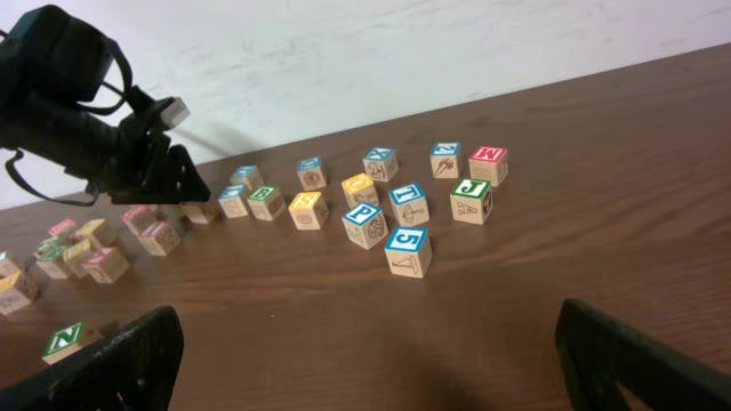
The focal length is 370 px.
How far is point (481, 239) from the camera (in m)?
0.332
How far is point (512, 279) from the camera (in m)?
0.287
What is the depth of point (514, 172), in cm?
40.1
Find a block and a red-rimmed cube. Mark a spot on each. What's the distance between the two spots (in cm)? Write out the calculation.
Block: pixel (409, 244), depth ≈ 30.3 cm
Red-rimmed cube: pixel (107, 264), depth ≈ 41.5 cm
Offset across the image ≈ 32.7 cm
Depth offset = 41.5 - 30.3 = 11.2 cm
Distance = sqrt(offset across the image^2 + depth offset^2) = sqrt(32.7^2 + 11.2^2) = 34.6 cm
